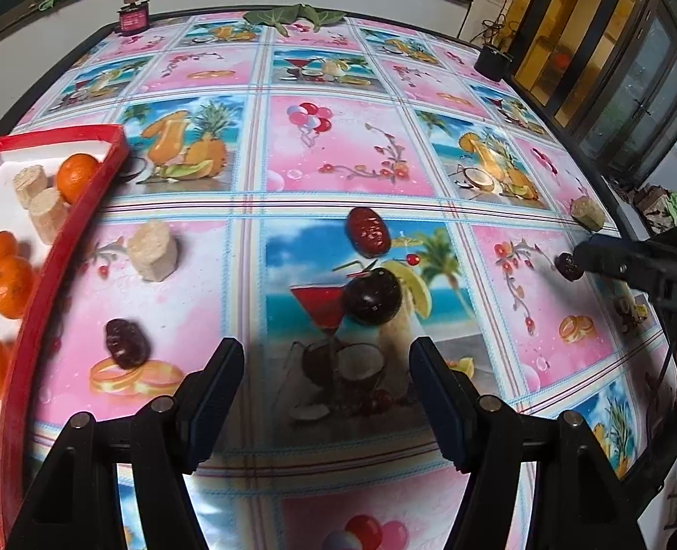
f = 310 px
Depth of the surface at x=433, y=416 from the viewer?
8.6 cm
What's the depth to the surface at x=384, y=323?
16.0 cm
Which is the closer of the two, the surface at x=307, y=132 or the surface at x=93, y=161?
the surface at x=93, y=161
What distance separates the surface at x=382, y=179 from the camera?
21.5 cm
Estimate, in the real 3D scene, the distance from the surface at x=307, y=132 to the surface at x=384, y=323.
16.3 cm
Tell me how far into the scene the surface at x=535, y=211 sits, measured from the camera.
24.3 cm
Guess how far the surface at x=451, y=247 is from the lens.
19.7 cm
